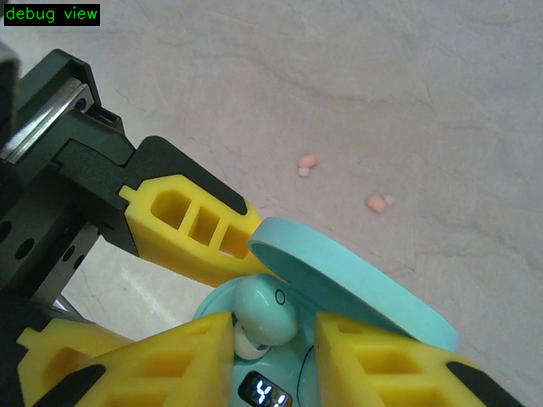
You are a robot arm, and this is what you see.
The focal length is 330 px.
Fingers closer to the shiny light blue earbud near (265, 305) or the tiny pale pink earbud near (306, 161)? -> the shiny light blue earbud
